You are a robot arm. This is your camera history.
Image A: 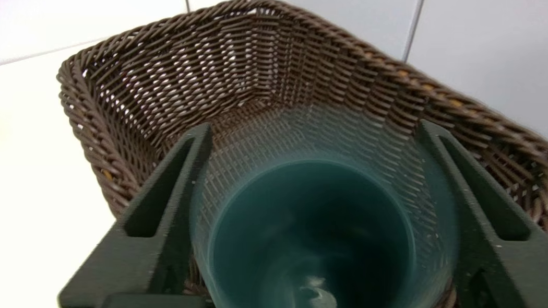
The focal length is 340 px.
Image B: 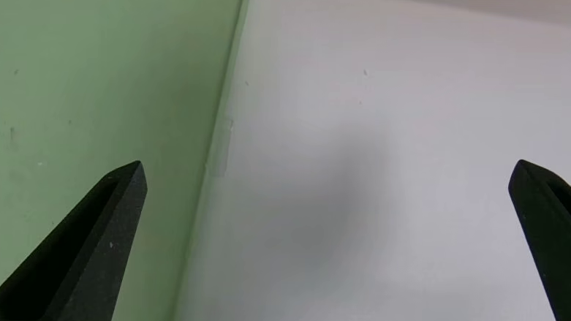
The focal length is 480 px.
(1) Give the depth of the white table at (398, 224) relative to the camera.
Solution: 23.5 cm
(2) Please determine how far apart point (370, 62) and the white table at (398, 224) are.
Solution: 8.7 cm
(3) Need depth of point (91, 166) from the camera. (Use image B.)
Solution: 24.1 cm
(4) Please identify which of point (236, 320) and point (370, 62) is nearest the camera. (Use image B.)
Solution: Point (236, 320)
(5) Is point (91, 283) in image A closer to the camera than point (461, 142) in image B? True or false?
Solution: True
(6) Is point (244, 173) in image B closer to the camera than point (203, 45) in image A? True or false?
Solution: True
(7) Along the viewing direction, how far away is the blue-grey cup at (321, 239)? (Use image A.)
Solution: 15.4 cm
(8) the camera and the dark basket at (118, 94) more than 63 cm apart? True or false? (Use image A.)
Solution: False
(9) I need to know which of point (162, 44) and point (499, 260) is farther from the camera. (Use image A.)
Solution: Point (162, 44)
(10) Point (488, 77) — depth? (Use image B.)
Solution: 25.5 cm
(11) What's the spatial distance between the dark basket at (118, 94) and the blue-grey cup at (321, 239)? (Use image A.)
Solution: 20.5 cm
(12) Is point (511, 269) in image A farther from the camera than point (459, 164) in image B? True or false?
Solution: False
